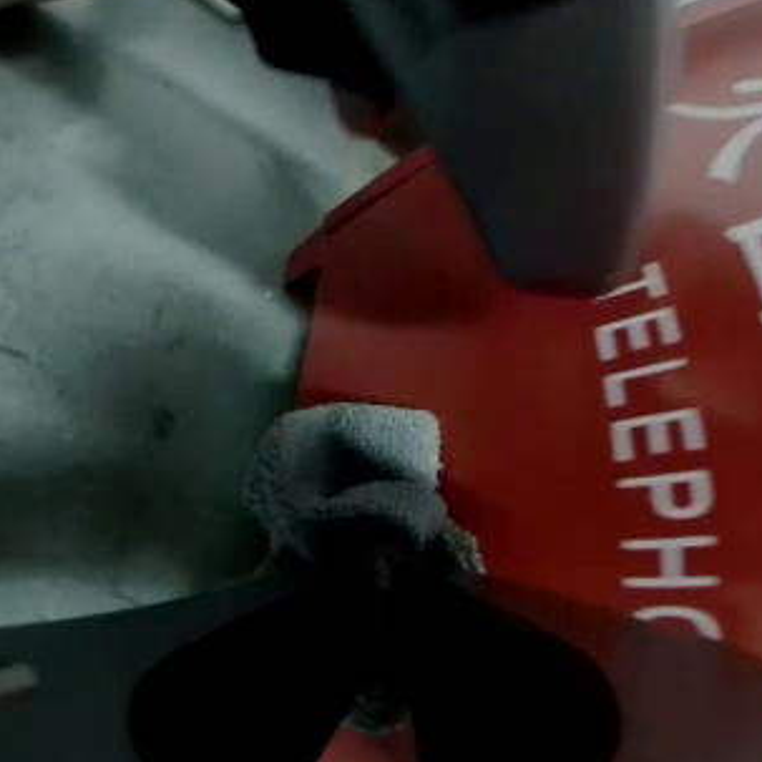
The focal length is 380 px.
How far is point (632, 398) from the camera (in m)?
0.081
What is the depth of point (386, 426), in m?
0.126
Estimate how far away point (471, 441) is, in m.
0.114
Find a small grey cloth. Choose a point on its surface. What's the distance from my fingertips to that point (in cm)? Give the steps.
Where the fingertips would meet: at (364, 555), depth ≈ 10.7 cm
Small grey cloth: at (381, 486), depth ≈ 11.3 cm
Forward = object depth − fingertip depth = 11.3 − 10.7 = 0.6 cm
Right of the fingertips ≈ 0.5 cm
Down from the fingertips ≈ -2.0 cm
Total distance = √(forward² + right² + down²) = √(0.6² + 0.5² + (-2.0)²) = 2.1 cm
